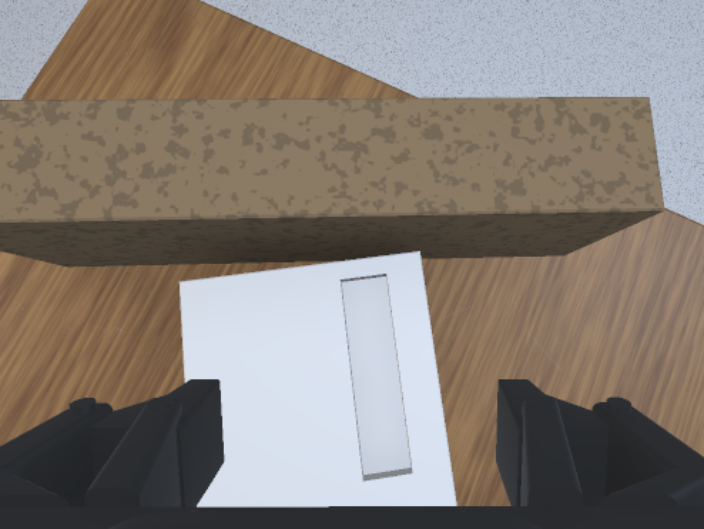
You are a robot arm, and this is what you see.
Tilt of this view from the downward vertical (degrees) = 9 deg
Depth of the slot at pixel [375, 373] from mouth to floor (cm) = 0.8 centimeters
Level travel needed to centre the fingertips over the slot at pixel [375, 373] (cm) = 0.8 centimeters
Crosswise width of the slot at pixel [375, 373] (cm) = 1.7 centimeters
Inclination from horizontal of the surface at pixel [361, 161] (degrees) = 0 deg
